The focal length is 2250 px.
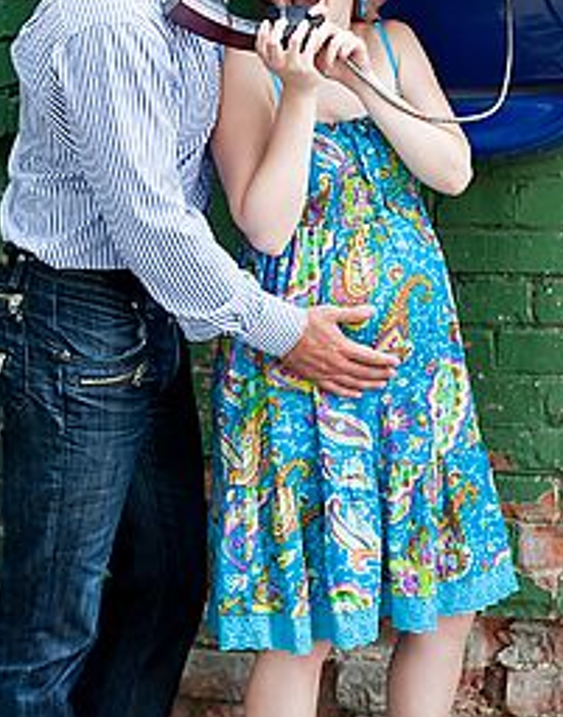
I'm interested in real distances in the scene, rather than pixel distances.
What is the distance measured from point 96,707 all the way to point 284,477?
0.59 metres

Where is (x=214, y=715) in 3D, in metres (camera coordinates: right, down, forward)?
(-0.13, 0.69, 4.42)

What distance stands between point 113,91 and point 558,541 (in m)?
1.33

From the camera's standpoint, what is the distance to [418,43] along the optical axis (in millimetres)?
3807

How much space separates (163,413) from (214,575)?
0.28m

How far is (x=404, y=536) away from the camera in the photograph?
3.78 m

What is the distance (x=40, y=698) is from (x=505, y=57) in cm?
136

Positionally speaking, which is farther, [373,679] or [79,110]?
[373,679]

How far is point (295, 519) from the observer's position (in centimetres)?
372

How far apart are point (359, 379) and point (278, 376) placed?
14 cm

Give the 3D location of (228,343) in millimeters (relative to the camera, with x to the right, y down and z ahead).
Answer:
(-89, -26, 3771)

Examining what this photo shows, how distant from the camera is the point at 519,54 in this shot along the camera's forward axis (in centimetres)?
395

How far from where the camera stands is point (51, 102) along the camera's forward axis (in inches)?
138

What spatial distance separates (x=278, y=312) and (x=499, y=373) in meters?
0.71

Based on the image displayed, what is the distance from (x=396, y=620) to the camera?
383 centimetres

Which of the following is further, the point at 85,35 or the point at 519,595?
the point at 519,595

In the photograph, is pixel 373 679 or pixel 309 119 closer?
pixel 309 119

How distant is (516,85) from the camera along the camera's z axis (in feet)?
13.0

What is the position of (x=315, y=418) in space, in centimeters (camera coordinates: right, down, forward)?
(6, 10, 370)

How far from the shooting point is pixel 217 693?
14.4 ft

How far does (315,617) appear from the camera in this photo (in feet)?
12.4
